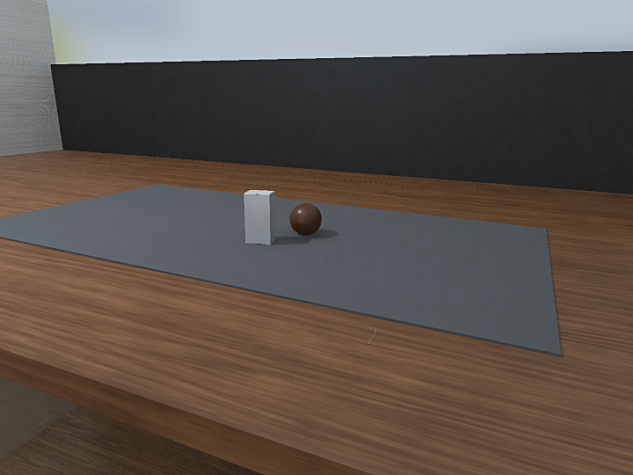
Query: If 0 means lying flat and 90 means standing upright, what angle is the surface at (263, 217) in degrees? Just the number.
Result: 90
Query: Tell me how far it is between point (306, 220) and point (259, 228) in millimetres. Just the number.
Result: 58
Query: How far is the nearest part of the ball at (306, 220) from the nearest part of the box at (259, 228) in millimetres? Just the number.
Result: 23
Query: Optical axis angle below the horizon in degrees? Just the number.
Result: 17
